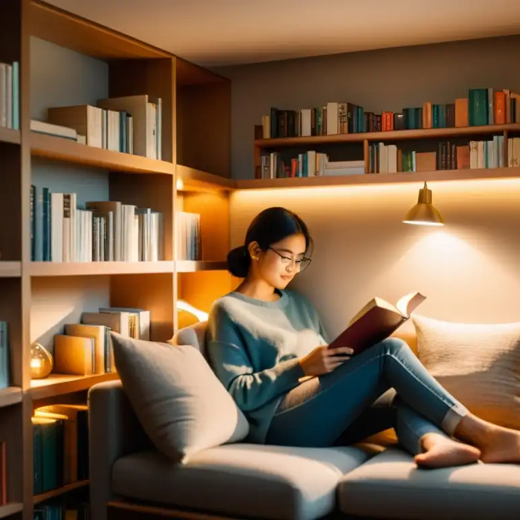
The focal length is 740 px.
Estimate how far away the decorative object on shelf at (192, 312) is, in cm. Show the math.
Edge pixels: (177, 314), (208, 314)
Physical span ≈ 16.4 cm
Span in pixels = 208 − 177 = 31 px
Distance from the camera = focal length × physical span ÷ span in pixels = 740 × 16.4 ÷ 31 = 391.5 cm
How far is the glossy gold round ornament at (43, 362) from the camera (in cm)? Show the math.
Edge pixels: (37, 341), (37, 379)
Physical span ≈ 16.1 cm
Span in pixels = 379 − 341 = 38 px
Distance from the camera = focal length × physical span ÷ span in pixels = 740 × 16.1 ÷ 38 = 313.5 cm
